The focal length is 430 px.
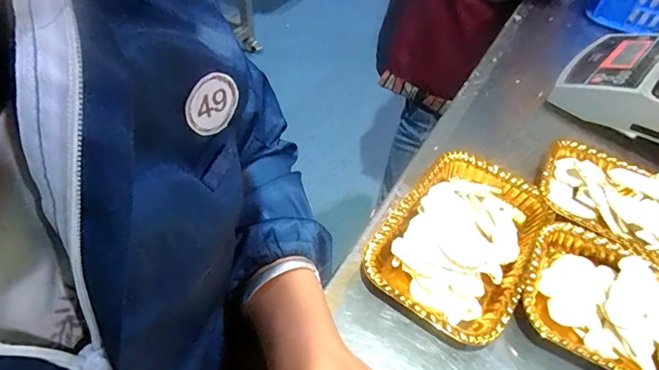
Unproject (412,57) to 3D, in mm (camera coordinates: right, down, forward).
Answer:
(175, -267, 905)

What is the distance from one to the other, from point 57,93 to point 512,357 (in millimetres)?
347

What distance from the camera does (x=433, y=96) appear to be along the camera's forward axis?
0.915 m

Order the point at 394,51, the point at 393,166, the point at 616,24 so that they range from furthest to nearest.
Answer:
the point at 393,166 → the point at 394,51 → the point at 616,24

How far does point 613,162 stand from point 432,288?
0.266 meters

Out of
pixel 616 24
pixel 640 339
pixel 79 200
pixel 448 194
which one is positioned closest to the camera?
pixel 79 200

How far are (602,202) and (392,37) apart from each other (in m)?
0.620

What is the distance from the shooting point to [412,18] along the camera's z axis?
86.3 cm

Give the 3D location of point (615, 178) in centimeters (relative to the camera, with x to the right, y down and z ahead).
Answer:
(29.9, -0.7, 45.1)

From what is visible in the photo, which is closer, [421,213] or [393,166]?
[421,213]

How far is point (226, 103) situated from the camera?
21.3 centimetres

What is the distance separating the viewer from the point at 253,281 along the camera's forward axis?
12.60 inches

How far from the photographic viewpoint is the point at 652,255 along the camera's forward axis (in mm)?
387

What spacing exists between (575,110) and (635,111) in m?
0.063

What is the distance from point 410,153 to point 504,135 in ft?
1.706

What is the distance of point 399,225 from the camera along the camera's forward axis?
391mm

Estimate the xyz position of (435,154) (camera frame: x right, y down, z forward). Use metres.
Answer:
(0.117, -0.034, 0.475)

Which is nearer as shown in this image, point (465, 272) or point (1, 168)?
point (1, 168)

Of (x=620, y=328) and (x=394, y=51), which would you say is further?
(x=394, y=51)

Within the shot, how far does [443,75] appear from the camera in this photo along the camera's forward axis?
0.876 metres

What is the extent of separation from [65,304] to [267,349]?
143mm

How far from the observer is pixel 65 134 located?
0.418 ft

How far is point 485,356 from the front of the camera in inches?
13.19
